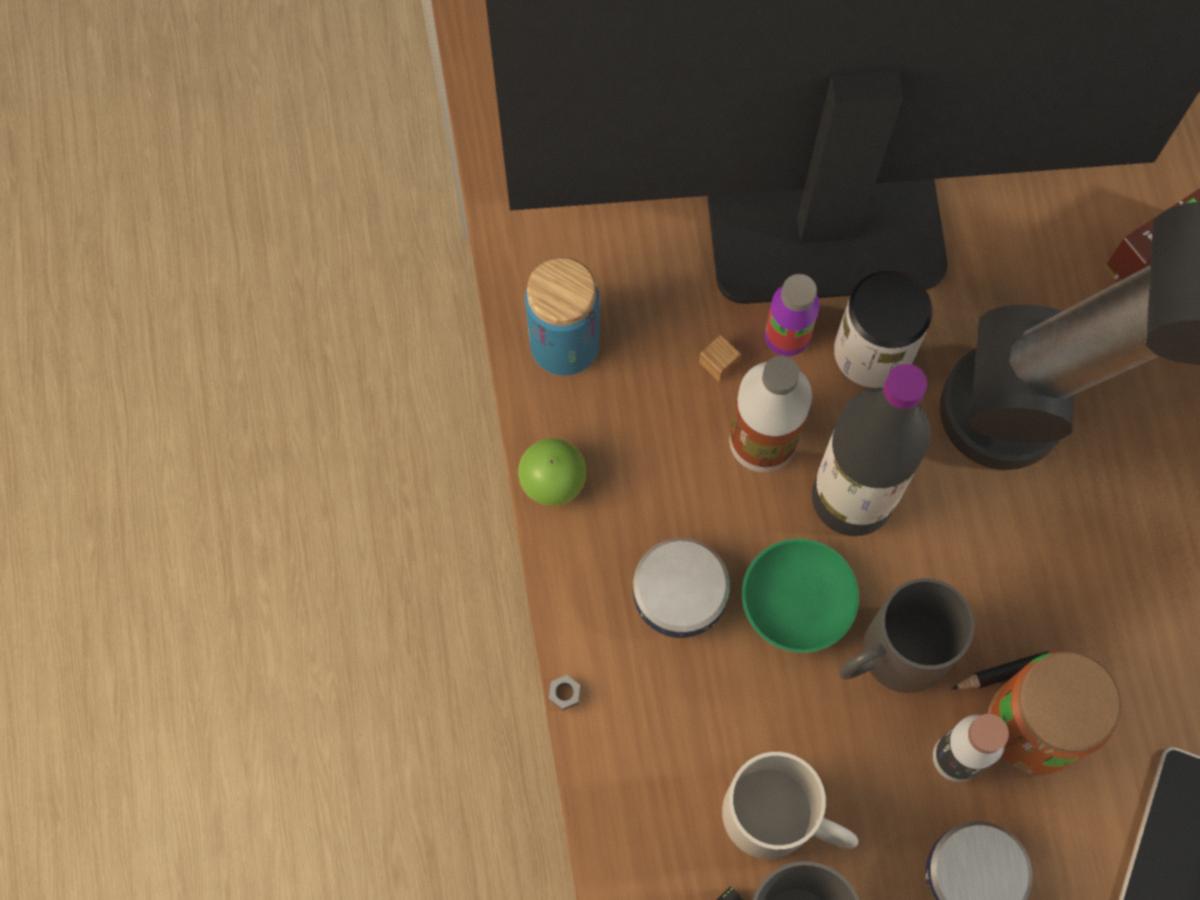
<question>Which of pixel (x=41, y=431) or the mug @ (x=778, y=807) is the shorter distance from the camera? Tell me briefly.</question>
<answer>The mug @ (x=778, y=807), I think.</answer>
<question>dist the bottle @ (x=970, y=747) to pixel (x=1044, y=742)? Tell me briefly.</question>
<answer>Close to 0.06 meters.</answer>
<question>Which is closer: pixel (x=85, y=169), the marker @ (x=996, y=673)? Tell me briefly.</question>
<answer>Closer: the marker @ (x=996, y=673)</answer>
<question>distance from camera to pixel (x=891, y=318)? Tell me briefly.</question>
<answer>1.55 meters or so.</answer>
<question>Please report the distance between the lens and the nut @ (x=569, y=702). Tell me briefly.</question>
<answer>It's 1.54 meters away.</answer>
